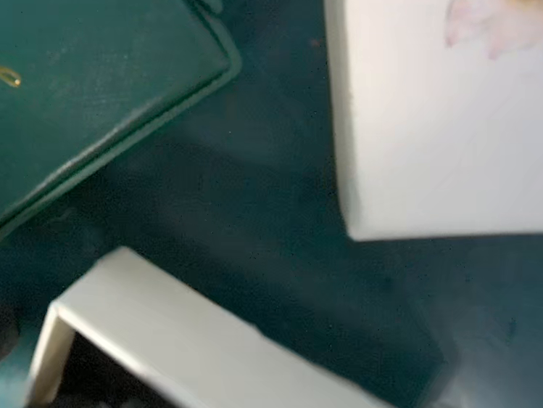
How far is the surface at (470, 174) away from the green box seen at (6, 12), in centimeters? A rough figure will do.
A straight line from the surface at (470, 174) to the green box seen at (6, 12) would be 9 centimeters long.
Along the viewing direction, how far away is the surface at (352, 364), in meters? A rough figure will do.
The depth of the surface at (352, 364) is 0.13 meters.
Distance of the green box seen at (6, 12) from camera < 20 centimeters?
Yes.
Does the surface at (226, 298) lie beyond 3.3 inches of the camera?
Yes.
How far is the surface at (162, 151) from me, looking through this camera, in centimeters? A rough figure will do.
Seen from the camera, the surface at (162, 151) lies at a depth of 12 centimeters.
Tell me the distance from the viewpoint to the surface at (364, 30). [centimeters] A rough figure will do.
The surface at (364, 30) has a depth from the camera of 10 centimeters.
